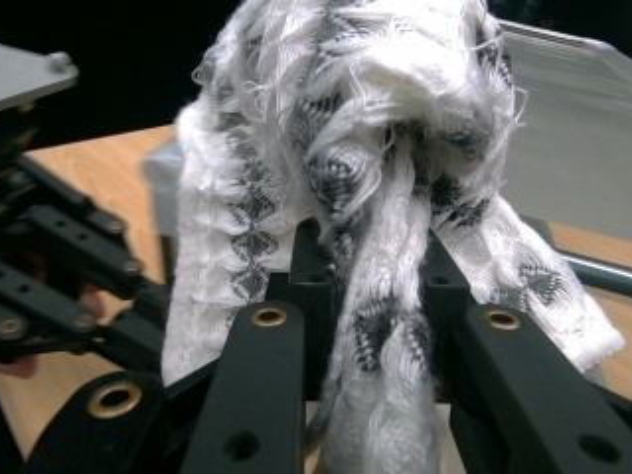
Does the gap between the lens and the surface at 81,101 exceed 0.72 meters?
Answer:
yes
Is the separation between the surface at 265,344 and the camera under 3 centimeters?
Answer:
no
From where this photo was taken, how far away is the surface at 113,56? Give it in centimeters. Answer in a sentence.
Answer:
Measured from the camera, the surface at 113,56 is 104 centimeters away.
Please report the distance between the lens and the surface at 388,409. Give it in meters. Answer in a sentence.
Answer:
The surface at 388,409 is at a depth of 0.07 meters.
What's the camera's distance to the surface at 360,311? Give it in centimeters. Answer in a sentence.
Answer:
The camera sees the surface at 360,311 at a depth of 8 centimeters.
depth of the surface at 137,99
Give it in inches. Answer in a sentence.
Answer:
In camera coordinates, the surface at 137,99 has a depth of 44 inches.
